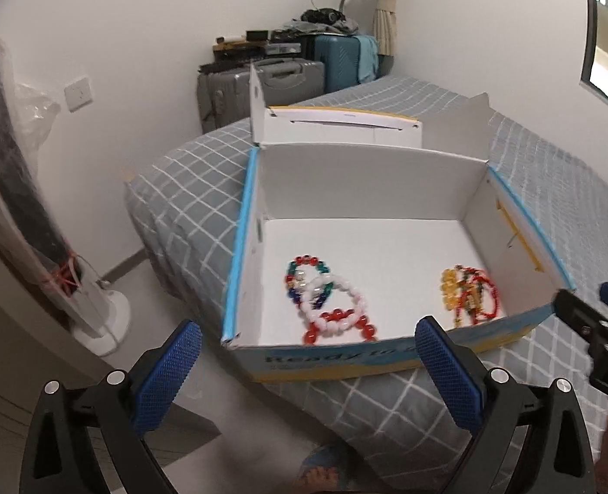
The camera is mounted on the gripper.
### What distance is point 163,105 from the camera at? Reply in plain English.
It's 77cm away.

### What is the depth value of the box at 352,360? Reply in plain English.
The depth is 18cm.

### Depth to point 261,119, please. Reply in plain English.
Its depth is about 35cm.

